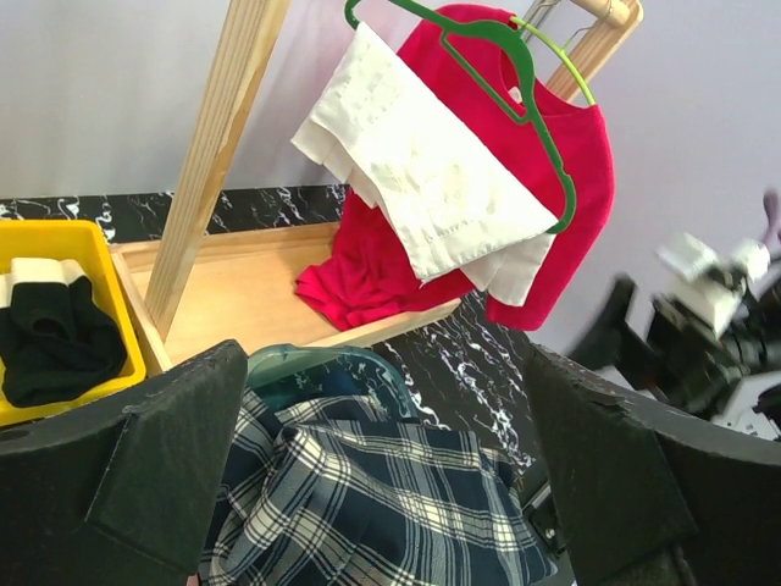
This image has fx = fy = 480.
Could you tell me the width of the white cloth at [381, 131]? Roughly 15.8 cm
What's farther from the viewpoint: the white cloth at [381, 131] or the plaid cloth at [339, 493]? The white cloth
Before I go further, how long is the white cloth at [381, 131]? Roughly 40.6 cm
